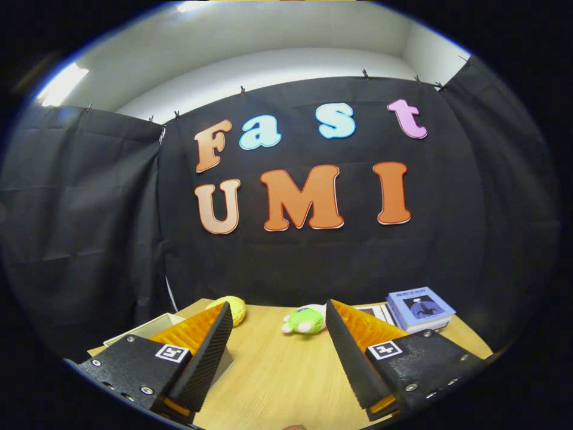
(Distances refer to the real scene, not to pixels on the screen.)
The straight-line distance between point x=285, y=174 and point x=242, y=291 is 27.9 inches.
From the camera's viewpoint, the farther of point x=342, y=204 and point x=242, y=291 is point x=242, y=291.
Point x=370, y=92 lies at roughly 30.1 inches from the camera.
